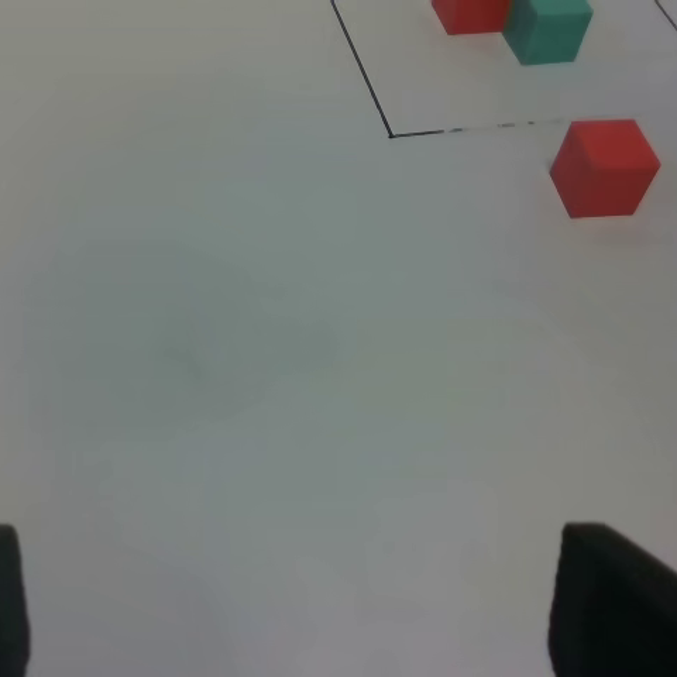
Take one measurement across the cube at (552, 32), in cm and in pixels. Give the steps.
Real span ≈ 5.5 cm
Endpoints: (504, 32), (586, 32)
Span in the image = 586 − 504 = 82 px
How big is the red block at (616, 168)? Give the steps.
Real span ≈ 5.9 cm
Endpoints: (551, 170), (659, 167)
Span in the image = √((659 − 551)² + (170 − 167)²) = 108 px
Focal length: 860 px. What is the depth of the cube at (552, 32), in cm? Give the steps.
Depth = focal length × real span ÷ span in the image = 860 × 5.5 ÷ 82 = 57.7 cm
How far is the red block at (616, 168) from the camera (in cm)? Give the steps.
Depth = focal length × real span ÷ span in the image = 860 × 5.9 ÷ 108 = 47.0 cm
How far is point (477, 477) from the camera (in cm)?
39.7
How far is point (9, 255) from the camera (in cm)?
46.8
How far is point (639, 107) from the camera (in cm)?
56.1
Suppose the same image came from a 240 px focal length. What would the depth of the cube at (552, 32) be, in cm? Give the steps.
Depth = focal length × real span ÷ span in the image = 240 × 5.5 ÷ 82 = 16.1 cm
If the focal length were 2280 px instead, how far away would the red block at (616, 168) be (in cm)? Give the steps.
Depth = focal length × real span ÷ span in the image = 2280 × 5.9 ÷ 108 = 124.6 cm
